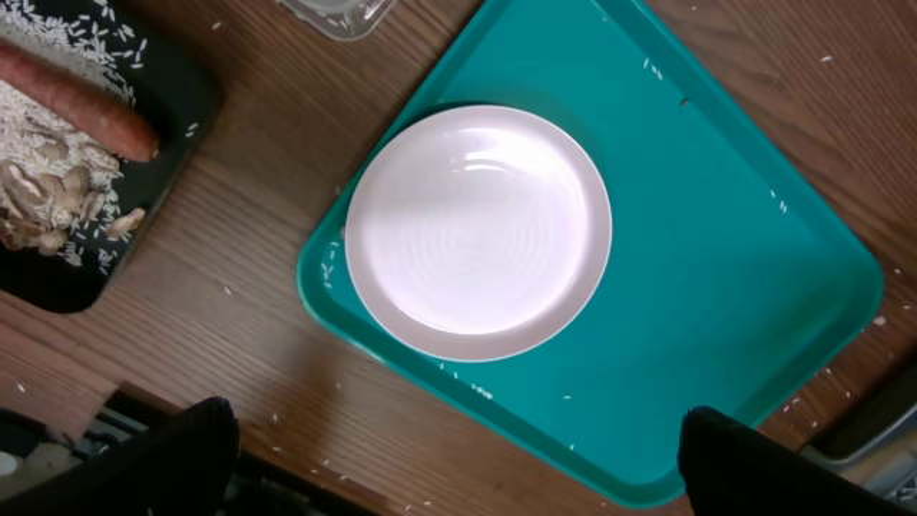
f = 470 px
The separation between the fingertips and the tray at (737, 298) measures 37.4cm.
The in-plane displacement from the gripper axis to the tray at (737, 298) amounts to 23.2cm right and 12.8cm down.
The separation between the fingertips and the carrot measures 28.6cm.
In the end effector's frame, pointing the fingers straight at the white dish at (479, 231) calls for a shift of 1.4cm right and 5.8cm down.
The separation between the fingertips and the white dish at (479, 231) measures 25.0cm.
